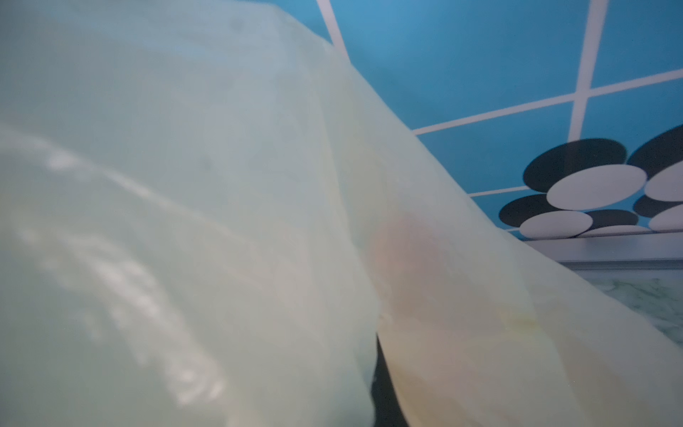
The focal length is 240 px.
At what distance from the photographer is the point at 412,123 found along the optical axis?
154 mm

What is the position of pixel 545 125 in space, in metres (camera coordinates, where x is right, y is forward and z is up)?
(0.109, 0.141, 0.046)

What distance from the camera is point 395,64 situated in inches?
4.89

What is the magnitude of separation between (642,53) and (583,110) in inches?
1.17

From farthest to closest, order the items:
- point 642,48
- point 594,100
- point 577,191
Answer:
point 577,191
point 594,100
point 642,48

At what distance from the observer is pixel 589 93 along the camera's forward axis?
0.122 metres

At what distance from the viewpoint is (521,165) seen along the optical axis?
0.171 metres

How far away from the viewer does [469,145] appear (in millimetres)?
163

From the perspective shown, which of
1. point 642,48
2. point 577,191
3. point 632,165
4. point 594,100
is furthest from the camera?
point 577,191

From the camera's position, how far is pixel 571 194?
0.615ft

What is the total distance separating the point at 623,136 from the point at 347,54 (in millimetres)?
166

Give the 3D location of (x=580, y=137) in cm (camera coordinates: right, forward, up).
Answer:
(13.3, 14.4, 4.0)

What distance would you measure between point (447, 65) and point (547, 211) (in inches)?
6.45

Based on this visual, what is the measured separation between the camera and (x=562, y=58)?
11.0 centimetres

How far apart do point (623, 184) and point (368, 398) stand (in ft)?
0.732

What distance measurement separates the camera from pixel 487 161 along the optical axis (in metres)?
0.173

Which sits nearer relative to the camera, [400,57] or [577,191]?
[400,57]

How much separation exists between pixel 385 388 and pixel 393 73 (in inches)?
5.13

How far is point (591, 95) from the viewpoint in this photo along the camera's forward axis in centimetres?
12.3

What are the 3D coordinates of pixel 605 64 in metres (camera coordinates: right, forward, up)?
(0.113, 0.110, 0.063)

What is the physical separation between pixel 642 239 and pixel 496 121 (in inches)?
7.15

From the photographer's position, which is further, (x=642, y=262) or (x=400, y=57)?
(x=642, y=262)

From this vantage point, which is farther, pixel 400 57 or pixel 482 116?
pixel 482 116
